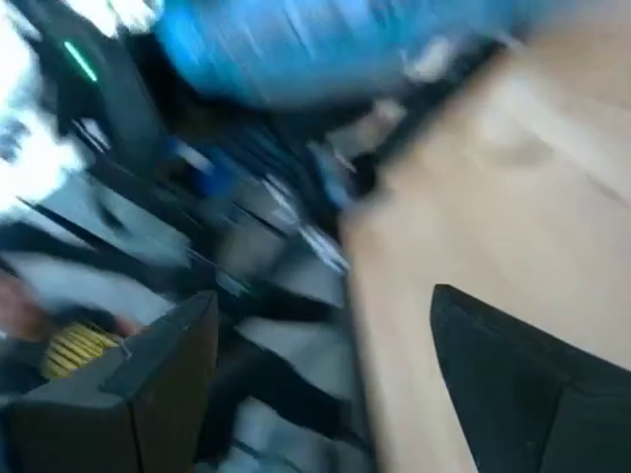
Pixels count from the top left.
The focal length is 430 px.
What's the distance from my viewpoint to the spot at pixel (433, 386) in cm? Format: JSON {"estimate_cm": 32.0}
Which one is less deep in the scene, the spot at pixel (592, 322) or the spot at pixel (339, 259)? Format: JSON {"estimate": "spot at pixel (592, 322)"}
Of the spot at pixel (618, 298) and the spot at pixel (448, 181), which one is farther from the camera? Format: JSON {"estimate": "spot at pixel (448, 181)"}
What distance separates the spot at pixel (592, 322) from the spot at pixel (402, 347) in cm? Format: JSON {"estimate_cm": 14.8}
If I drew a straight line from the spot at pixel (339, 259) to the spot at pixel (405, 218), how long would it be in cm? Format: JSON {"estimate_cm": 10.6}
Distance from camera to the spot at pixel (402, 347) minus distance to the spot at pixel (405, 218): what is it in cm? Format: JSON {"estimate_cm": -10.5}
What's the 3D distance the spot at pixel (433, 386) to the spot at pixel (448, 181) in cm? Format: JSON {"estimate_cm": 21.5}
